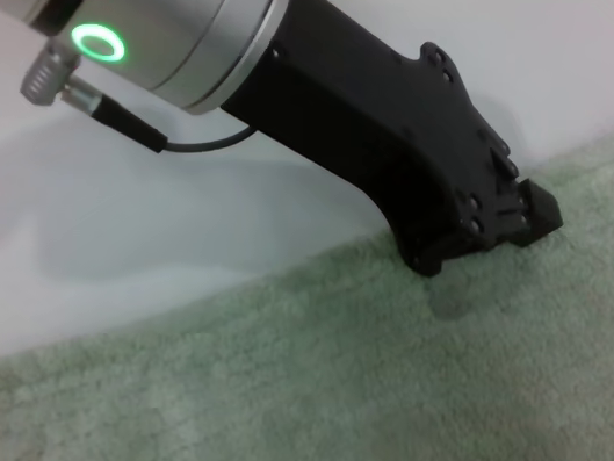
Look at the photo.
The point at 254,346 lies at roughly 9.8 inches from the camera.
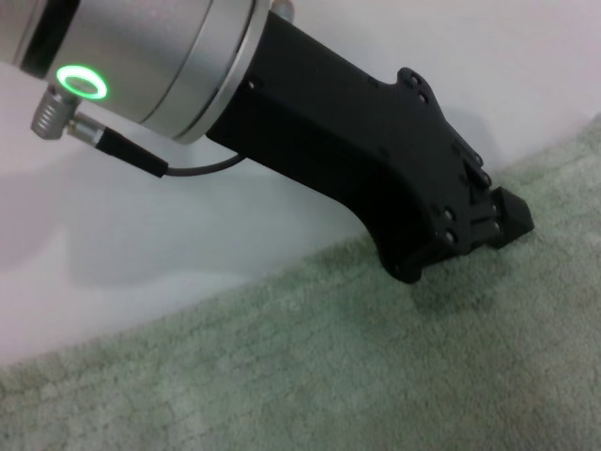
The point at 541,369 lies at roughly 8.5 inches from the camera.
